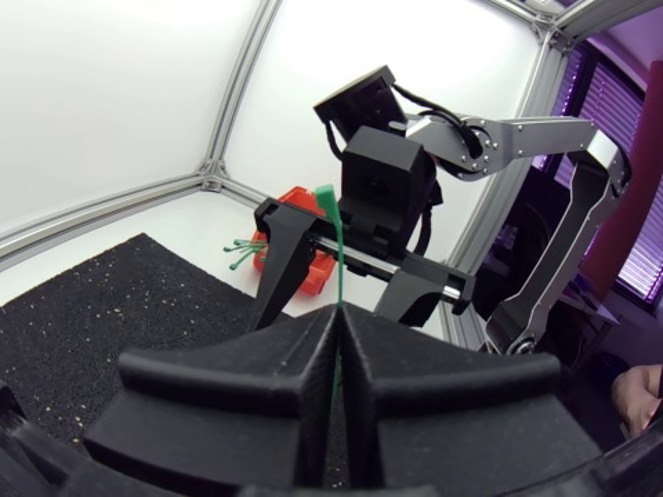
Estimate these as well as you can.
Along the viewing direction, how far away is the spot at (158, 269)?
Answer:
The camera is 0.432m from the spot at (158, 269).
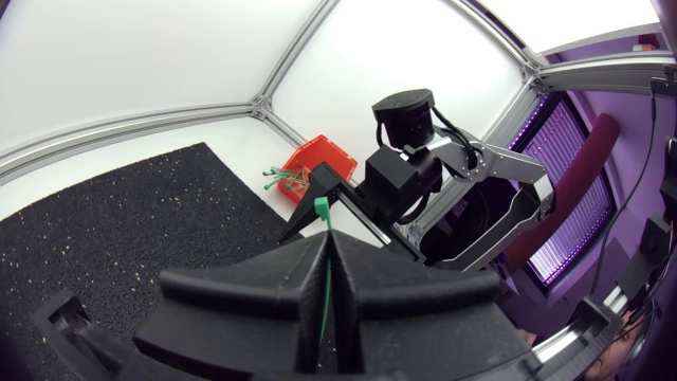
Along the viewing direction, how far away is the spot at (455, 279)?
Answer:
The camera is 0.038m from the spot at (455, 279).
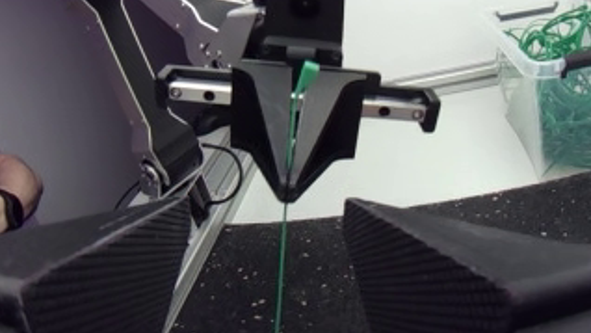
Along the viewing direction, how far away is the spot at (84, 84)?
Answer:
The camera is 1.636m from the spot at (84, 84).
